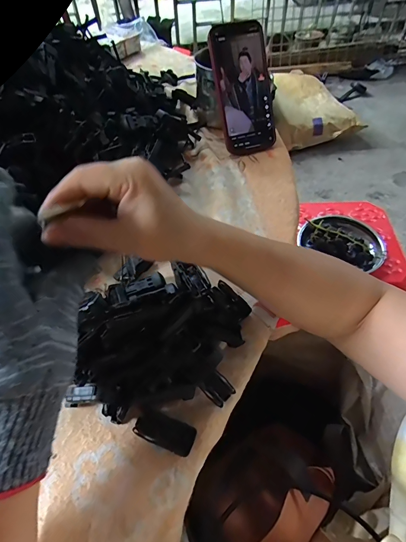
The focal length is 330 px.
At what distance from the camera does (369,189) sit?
1709mm

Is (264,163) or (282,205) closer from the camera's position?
(282,205)

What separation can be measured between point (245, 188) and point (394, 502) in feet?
1.171

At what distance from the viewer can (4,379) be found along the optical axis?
0.169m

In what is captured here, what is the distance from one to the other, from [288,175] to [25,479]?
0.427 meters

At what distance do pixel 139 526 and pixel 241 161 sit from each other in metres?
0.427

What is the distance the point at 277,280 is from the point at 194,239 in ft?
0.281

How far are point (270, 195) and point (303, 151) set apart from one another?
159.9 cm

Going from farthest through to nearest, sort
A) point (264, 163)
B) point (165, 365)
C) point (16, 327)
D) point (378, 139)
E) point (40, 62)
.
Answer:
point (378, 139)
point (264, 163)
point (40, 62)
point (165, 365)
point (16, 327)

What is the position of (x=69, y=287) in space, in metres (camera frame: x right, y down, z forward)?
(-0.085, 0.011, 0.213)

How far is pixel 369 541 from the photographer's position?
341 mm

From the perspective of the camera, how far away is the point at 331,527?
41.6cm

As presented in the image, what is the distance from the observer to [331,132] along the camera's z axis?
1.859m

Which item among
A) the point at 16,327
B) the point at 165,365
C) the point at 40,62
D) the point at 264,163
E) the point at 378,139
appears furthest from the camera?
the point at 378,139

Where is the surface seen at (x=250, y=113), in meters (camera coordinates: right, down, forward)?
(0.068, -0.224, 0.476)

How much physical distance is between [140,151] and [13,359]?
0.310 m

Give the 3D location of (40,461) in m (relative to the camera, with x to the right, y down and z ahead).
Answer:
(-0.091, 0.106, 0.187)

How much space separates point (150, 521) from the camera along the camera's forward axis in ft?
0.768

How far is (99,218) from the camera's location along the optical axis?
22.3 cm

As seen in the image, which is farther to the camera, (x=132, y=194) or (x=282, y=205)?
(x=282, y=205)

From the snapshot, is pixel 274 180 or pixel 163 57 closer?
pixel 274 180

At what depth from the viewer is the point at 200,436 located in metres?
0.262

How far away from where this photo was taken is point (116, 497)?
23.9 cm
